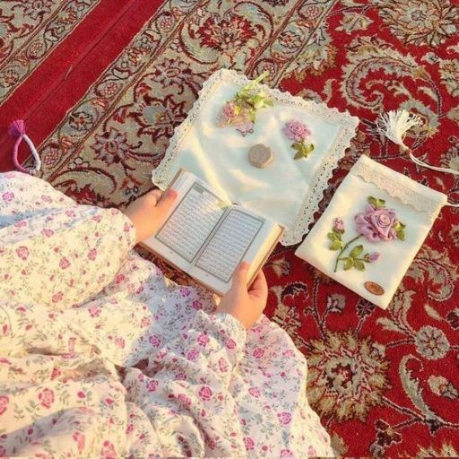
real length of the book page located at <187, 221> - 14 centimetres
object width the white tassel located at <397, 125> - 7 centimetres
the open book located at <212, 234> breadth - 17 centimetres
